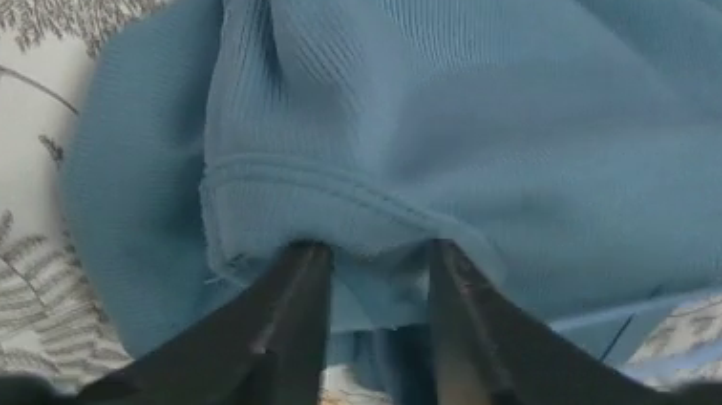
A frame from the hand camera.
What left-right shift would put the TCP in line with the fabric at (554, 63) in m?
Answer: 0.049 m to the right
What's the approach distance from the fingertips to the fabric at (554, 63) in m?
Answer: About 0.076 m
